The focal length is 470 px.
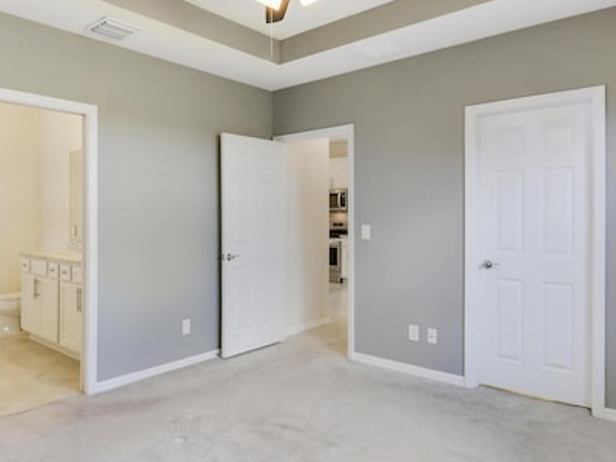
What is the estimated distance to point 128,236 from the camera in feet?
11.3

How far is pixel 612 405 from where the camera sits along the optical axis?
322 cm

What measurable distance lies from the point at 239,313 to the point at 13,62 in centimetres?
266

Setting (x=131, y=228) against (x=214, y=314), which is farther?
(x=214, y=314)

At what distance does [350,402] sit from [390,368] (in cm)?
85

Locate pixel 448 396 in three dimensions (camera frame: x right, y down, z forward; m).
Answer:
(0.97, 1.17, 3.52)

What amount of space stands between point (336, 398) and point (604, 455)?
1493 mm

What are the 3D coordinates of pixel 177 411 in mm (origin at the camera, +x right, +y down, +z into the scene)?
(-850, 1174, 2989)

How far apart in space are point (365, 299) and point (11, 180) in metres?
4.27

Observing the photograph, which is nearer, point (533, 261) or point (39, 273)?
point (533, 261)

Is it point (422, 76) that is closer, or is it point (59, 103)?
point (59, 103)

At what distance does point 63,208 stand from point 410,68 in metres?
3.97

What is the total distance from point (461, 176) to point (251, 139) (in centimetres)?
181

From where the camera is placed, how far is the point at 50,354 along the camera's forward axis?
160 inches

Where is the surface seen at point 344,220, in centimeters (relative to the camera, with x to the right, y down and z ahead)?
(72, -21, 1036)

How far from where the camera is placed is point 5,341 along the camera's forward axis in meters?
4.46

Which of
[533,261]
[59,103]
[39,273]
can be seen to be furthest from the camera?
[39,273]

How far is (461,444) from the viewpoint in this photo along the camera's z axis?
2788 millimetres

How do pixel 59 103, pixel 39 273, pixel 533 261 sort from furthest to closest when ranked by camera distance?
pixel 39 273, pixel 533 261, pixel 59 103

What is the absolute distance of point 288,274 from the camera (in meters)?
5.01

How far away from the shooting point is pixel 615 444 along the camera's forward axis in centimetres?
288

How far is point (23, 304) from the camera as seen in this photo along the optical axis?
4491 mm

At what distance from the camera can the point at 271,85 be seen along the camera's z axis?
4.57 metres
